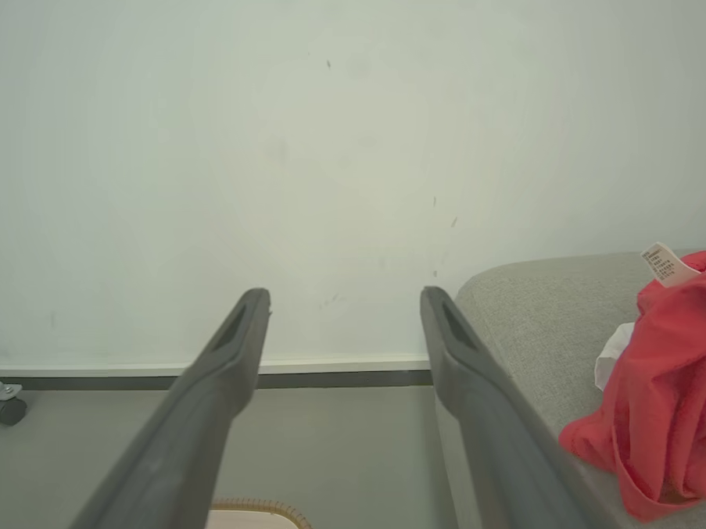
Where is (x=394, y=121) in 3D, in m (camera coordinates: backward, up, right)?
(-0.554, 0.204, 0.059)

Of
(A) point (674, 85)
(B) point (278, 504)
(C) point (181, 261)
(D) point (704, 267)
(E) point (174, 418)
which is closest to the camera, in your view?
(E) point (174, 418)

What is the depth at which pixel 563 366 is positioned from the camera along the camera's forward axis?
11.93 inches

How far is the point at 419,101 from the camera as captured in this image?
1.774 feet

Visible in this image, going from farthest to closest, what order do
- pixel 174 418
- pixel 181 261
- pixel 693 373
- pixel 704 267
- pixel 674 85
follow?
1. pixel 181 261
2. pixel 674 85
3. pixel 704 267
4. pixel 693 373
5. pixel 174 418

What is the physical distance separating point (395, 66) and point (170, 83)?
12.57 inches

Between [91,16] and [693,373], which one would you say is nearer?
[693,373]

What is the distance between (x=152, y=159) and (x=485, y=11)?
1.704 feet

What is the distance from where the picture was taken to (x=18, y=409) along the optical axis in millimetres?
749

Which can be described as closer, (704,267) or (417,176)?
(704,267)

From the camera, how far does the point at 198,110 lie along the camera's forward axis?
569mm

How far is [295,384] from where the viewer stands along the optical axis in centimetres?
77.3

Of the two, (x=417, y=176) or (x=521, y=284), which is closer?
(x=521, y=284)

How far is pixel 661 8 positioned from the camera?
18.35 inches

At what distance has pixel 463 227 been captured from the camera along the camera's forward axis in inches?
23.96

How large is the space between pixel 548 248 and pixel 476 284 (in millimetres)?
215

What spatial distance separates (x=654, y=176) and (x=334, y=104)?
0.480 meters

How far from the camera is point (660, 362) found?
19.3 centimetres

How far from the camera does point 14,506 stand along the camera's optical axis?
1.928ft

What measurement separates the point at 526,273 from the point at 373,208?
258 mm

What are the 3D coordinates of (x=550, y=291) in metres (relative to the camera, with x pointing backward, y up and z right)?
(-0.398, -0.028, 0.210)

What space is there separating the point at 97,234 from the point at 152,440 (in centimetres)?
73.7

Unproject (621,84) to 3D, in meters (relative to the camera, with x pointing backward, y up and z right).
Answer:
(-0.505, 0.241, 0.360)
